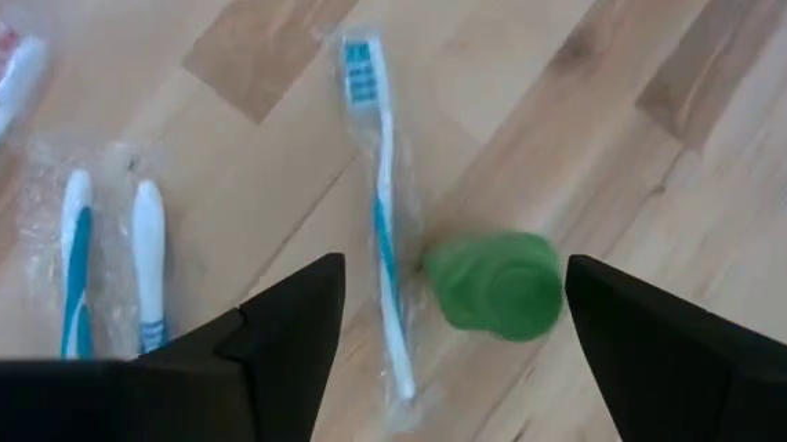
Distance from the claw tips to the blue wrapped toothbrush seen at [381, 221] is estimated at 9 centimetres.
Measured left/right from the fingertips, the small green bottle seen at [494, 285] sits 1 centimetre right.
